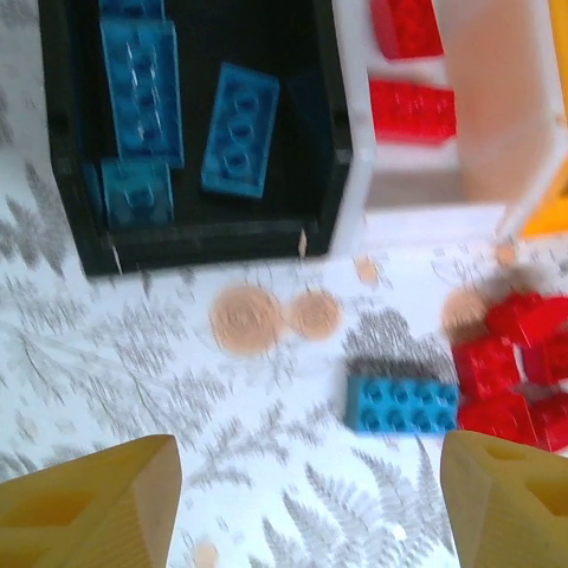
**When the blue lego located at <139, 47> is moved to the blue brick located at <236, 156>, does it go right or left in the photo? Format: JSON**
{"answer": "right"}

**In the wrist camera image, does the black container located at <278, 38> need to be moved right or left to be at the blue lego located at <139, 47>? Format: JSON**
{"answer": "left"}

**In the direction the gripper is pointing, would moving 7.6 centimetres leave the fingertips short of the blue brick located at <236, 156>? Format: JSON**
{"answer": true}

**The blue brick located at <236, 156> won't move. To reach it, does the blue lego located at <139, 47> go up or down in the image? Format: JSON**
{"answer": "down"}

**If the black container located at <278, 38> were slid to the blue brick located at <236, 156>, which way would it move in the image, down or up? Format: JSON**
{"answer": "down"}

